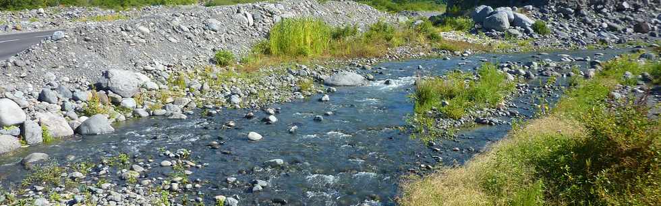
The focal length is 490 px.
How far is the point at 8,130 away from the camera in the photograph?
436 inches

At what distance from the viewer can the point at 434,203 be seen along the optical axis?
7.35 meters

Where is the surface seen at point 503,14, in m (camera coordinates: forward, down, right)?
(29.14, -5.30, 10.39)

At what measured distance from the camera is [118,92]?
14047 millimetres

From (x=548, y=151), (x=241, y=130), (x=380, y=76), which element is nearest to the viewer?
(x=548, y=151)

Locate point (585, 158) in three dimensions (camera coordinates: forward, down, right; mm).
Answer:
(7043, 803, 3704)

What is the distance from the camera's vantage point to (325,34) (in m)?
23.8

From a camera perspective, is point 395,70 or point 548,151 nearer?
point 548,151

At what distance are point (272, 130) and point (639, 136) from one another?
8082 mm

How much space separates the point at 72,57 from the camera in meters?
15.3

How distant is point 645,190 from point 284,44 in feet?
55.0

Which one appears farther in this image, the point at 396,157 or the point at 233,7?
the point at 233,7

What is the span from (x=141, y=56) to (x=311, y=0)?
537 inches

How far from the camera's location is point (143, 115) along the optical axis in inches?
530

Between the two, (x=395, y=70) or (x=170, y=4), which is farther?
(x=170, y=4)

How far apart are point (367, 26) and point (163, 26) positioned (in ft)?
40.1

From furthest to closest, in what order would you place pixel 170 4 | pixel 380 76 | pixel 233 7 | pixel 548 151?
pixel 170 4 > pixel 233 7 > pixel 380 76 > pixel 548 151

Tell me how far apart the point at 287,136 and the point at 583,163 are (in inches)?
264

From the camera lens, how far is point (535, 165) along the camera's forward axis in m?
7.78

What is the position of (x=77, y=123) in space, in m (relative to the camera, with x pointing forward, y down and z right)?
(12.21, 0.53, -6.37)

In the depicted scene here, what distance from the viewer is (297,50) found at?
69.6 feet

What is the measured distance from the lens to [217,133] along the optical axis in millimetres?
12062

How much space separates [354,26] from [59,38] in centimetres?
1440
